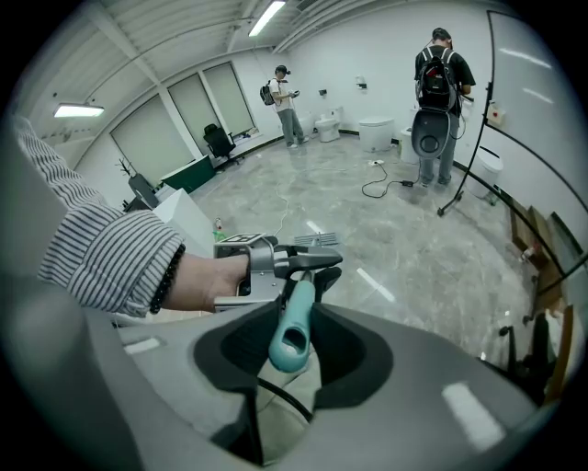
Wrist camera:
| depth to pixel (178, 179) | 8 feet. |
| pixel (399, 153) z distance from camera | 6 feet. |
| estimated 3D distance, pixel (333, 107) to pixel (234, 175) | 8 feet. |
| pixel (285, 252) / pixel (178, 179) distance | 12 feet. |
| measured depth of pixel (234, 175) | 8 feet. |
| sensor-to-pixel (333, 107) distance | 7 feet. |
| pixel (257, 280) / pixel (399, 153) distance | 9 feet. |
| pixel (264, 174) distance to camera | 7 feet. |
